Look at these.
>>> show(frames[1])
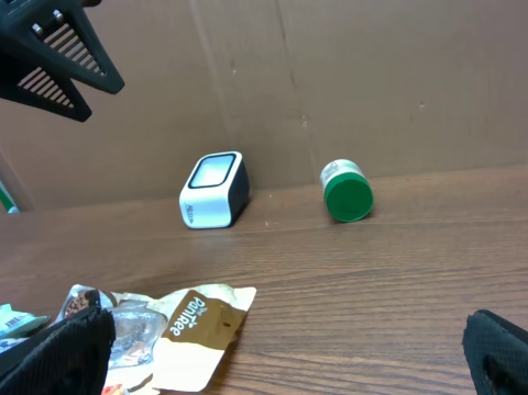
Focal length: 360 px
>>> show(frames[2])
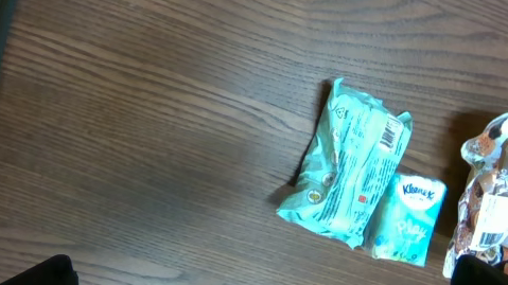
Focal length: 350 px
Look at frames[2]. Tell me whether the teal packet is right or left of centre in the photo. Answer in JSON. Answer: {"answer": "right"}
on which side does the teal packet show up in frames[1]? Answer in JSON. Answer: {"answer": "left"}
